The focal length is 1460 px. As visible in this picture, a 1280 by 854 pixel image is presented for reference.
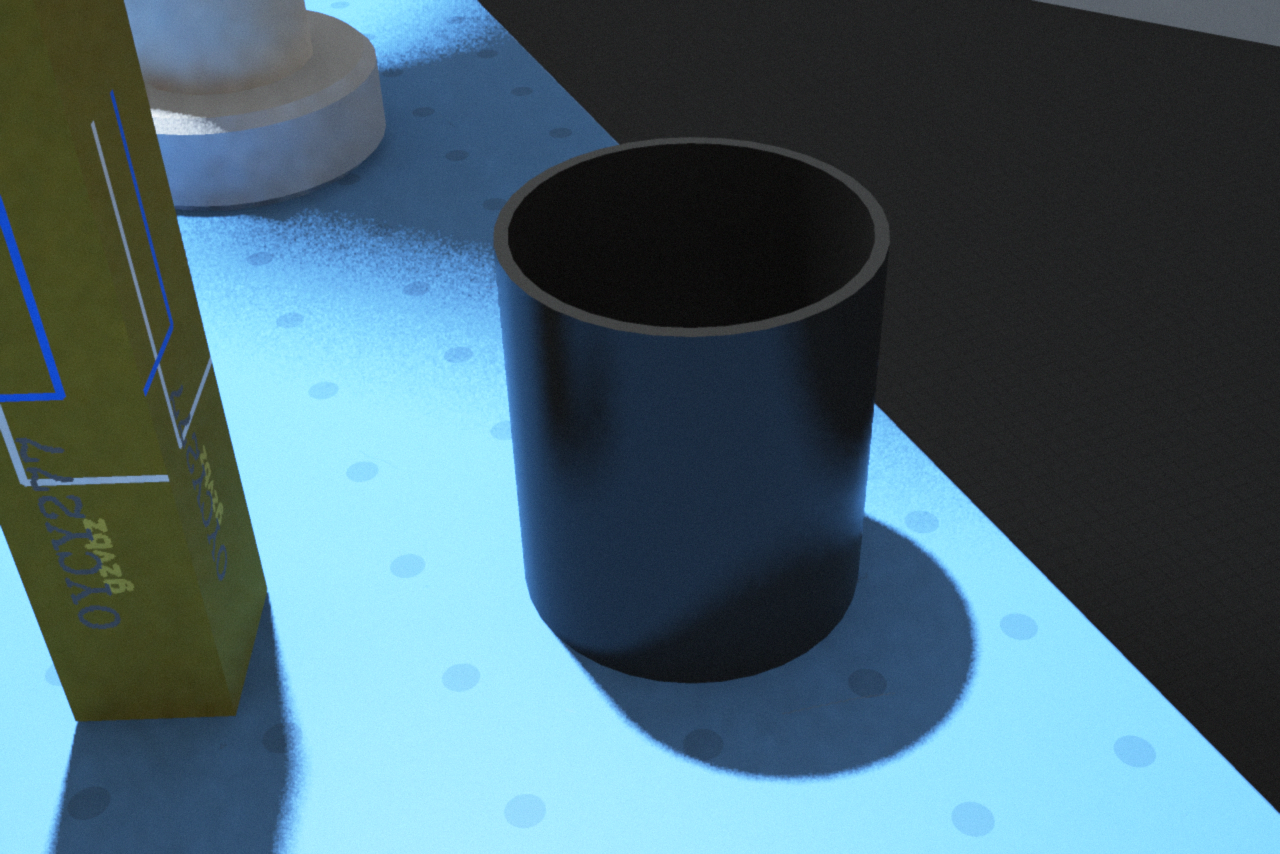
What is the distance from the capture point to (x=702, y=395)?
0.281 m

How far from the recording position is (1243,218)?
81.94 inches

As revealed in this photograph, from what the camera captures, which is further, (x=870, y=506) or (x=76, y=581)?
(x=870, y=506)

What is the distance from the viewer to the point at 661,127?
2.352 m

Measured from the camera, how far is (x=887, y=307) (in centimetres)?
191.8

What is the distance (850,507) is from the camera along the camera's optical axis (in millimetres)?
323

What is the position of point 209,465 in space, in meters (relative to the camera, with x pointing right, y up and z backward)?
(-0.092, -0.008, -0.310)

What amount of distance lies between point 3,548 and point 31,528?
9.3cm

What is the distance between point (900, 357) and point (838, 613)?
1517 mm

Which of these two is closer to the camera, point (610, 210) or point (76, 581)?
point (76, 581)

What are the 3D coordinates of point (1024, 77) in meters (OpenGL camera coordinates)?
(0.652, 0.592, -2.473)

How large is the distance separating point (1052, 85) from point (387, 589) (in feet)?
7.557

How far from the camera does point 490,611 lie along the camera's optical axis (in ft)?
1.147

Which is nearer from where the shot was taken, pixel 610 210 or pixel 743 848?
pixel 743 848

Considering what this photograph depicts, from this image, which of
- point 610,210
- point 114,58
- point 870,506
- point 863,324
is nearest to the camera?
point 114,58

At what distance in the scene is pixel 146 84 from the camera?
20.11 inches

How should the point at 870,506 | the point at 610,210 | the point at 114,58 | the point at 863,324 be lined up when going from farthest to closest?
the point at 870,506
the point at 610,210
the point at 863,324
the point at 114,58

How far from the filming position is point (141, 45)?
50.1 cm

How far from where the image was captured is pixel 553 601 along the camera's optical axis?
1.102ft

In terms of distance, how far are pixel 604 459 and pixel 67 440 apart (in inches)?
4.06

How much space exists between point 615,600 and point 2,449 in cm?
12.8

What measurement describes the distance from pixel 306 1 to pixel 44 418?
437mm

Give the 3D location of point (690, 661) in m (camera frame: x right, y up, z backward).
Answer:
(0.011, -0.052, -0.325)
